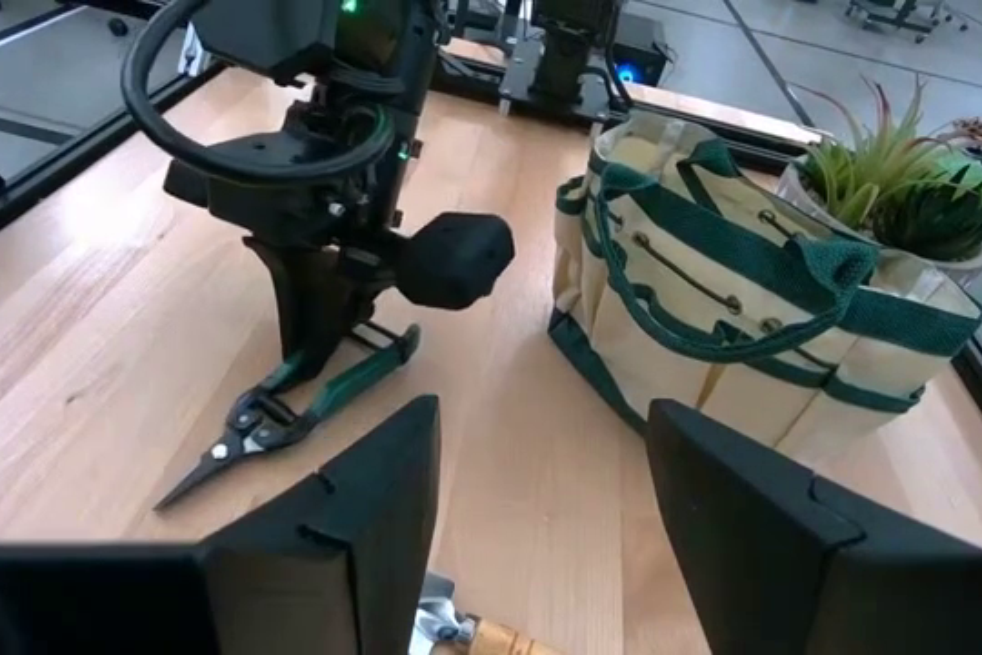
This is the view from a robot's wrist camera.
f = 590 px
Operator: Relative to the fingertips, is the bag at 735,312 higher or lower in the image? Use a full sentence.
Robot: In the image, the bag at 735,312 appears higher than the fingertips.
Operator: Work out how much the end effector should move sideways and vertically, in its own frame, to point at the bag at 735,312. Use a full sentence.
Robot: To center the bag at 735,312 on the tool axis, the gripper moves 0.100m to the right and 0.033m down.
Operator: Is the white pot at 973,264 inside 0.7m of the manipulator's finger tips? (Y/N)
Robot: Y.
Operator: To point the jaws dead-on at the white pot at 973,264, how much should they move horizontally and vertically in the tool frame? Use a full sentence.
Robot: In the end effector's frame, pointing the fingers straight at the white pot at 973,264 calls for a shift of 0.265m to the right and 0.029m down.
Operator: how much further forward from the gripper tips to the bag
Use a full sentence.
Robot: The forward distance from the fingertips along the tool axis to the bag is 0.162m.
